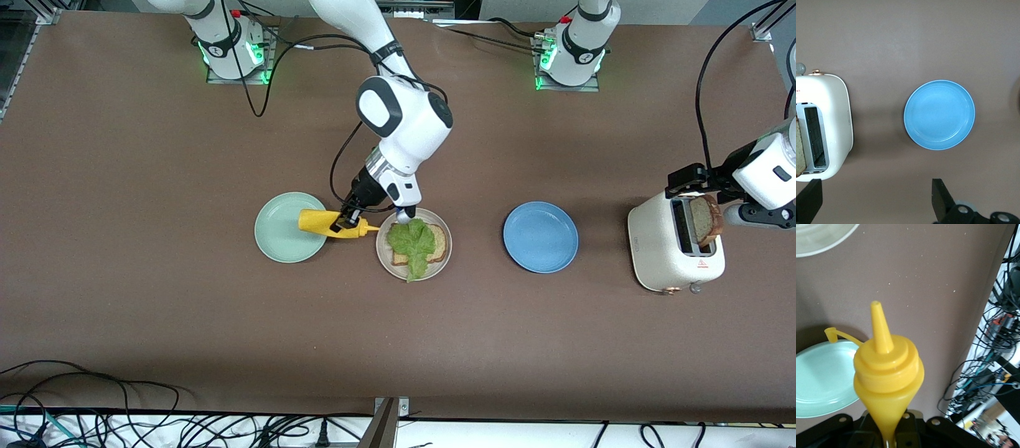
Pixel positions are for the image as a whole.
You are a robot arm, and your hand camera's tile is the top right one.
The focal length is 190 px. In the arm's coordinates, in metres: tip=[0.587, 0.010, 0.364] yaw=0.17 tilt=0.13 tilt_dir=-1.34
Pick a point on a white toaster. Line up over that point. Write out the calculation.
White toaster: at (830, 104)
Going straight down, the gripper lands at: (884, 105)
Error right in the image ≈ -0.104 m
Error up in the image ≈ 0.032 m
Image right, in the arm's axes = (cos(yaw), sin(yaw)) = (cos(0.17), sin(0.17)) = (0.986, 0.169)
Image up, in the arm's axes = (-sin(yaw), cos(yaw)) = (-0.169, 0.986)
Move = error right × image right + error up × image up = -0.104 × (0.986, 0.169) + 0.032 × (-0.169, 0.986) = (-0.108, 0.014) m
Target = tip + move = (0.587, 0.010) + (-0.108, 0.014) = (0.479, 0.024) m
Length of the move = √((-0.108)² + 0.014²) = 0.109 m
Lined up before moving (within 0.02 m)? 0.109 ≥ 0.02, so no
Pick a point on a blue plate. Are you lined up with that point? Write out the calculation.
Blue plate: at (940, 115)
Going straight down, the gripper lands at: (884, 105)
Error right in the image ≈ 0.159 m
Error up in the image ≈ -0.031 m
Image right, in the arm's axes = (cos(yaw), sin(yaw)) = (cos(0.17), sin(0.17)) = (0.986, 0.169)
Image up, in the arm's axes = (-sin(yaw), cos(yaw)) = (-0.169, 0.986)
Move = error right × image right + error up × image up = 0.159 × (0.986, 0.169) + (-0.031) × (-0.169, 0.986) = (0.162, -0.004) m
Target = tip + move = (0.587, 0.010) + (0.162, -0.004) = (0.749, 0.006) m
Length of the move = √(0.162² + (-0.004)²) = 0.162 m
Lined up (within 0.02 m)? 0.162 ≥ 0.02, so no
